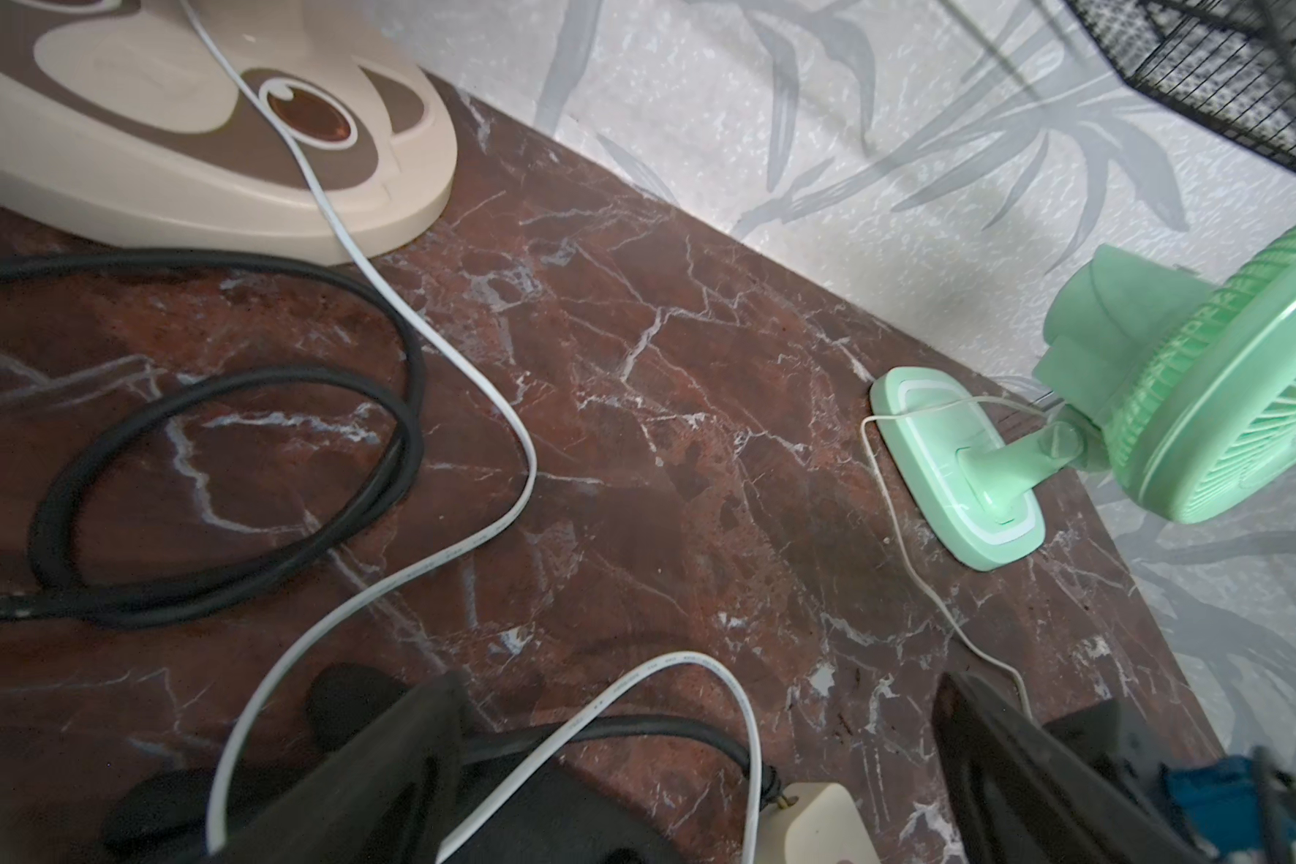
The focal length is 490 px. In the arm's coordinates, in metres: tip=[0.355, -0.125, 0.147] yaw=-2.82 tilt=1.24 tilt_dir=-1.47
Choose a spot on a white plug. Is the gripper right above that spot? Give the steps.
White plug: pixel (816, 832)
Where the gripper would land: (525, 775)
Offset right in the image ≈ 0.120 m
Offset up in the image ≈ -0.012 m
Image right, in the arm's axes = (cos(yaw), sin(yaw)) = (cos(-2.82), sin(-2.82)) = (-0.949, -0.316)
Image up, in the arm's axes = (-sin(yaw), cos(yaw)) = (0.316, -0.949)
Move = offset right × image right + offset up × image up = 0.120 × (-0.949, -0.316) + (-0.012) × (0.316, -0.949) = (-0.118, -0.027) m
New position = tip + move = (0.355, -0.125) + (-0.118, -0.027) = (0.237, -0.152) m
Length of the move = √((-0.118)² + (-0.027)²) = 0.121 m
Lined up (within 0.02 m)? 0.121 ≥ 0.02, so no
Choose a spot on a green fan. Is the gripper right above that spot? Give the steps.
Green fan: pixel (1207, 380)
Where the gripper would land: (525, 775)
Offset right in the image ≈ 0.285 m
Offset up in the image ≈ 0.168 m
Image right, in the arm's axes = (cos(yaw), sin(yaw)) = (cos(-2.82), sin(-2.82)) = (-0.949, -0.316)
Image up, in the arm's axes = (-sin(yaw), cos(yaw)) = (0.316, -0.949)
Move = offset right × image right + offset up × image up = 0.285 × (-0.949, -0.316) + 0.168 × (0.316, -0.949) = (-0.217, -0.249) m
New position = tip + move = (0.355, -0.125) + (-0.217, -0.249) = (0.138, -0.374) m
Length of the move = √((-0.217)² + (-0.249)²) = 0.330 m
Lined up (within 0.02 m)? 0.330 ≥ 0.02, so no
